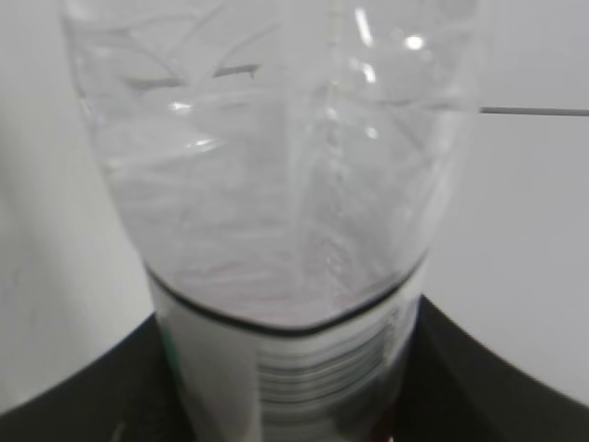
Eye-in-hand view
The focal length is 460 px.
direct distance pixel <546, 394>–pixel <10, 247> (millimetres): 185
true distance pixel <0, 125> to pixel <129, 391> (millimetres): 147
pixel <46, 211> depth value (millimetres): 202
